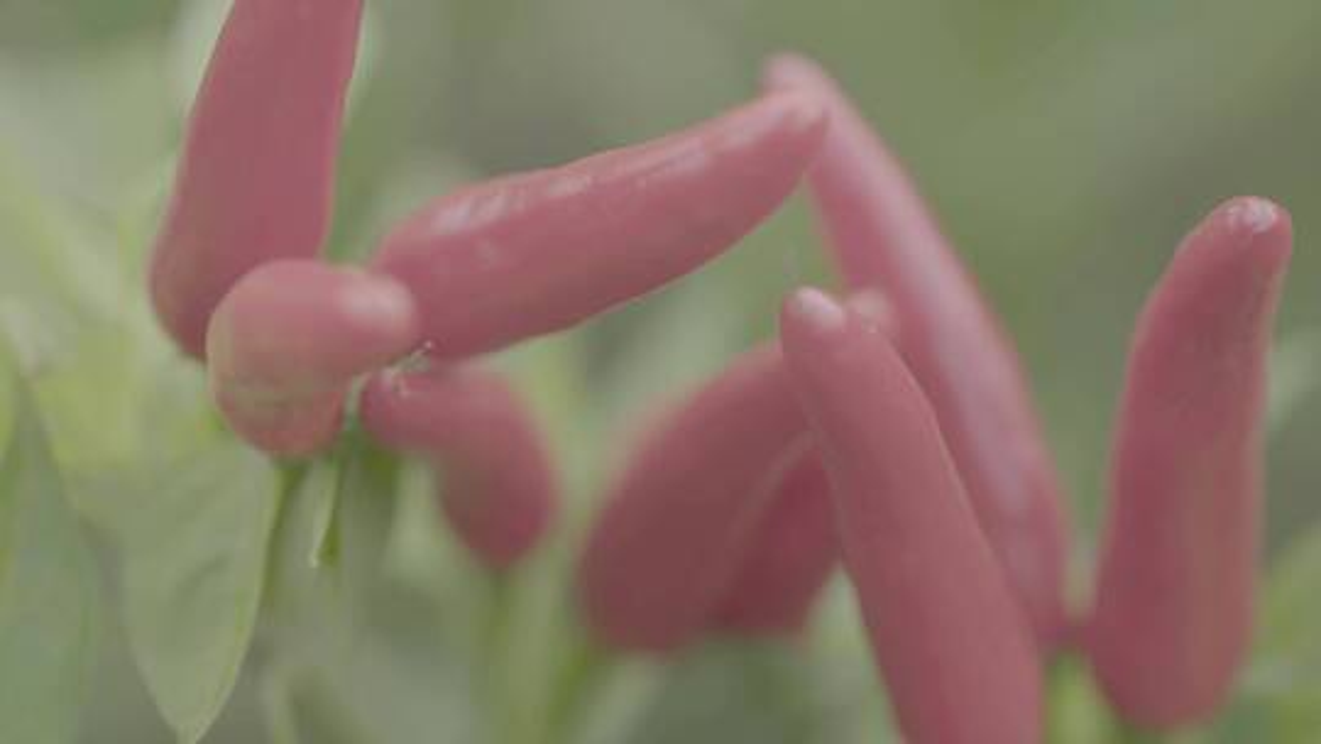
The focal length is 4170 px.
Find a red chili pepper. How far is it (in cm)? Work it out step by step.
Position in the image: (943, 346)
Opposite edges: (806, 62), (1065, 625)
Apparent size = sqrt((1065 - 806)^2 + (625 - 62)^2) = 620 px
True size: about 4.6 cm
Distance = focal length * true size / apparent size = 4170 * 4.6 / 620 = 30.9 cm
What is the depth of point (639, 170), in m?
0.28
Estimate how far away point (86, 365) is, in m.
0.32
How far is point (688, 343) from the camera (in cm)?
38.6
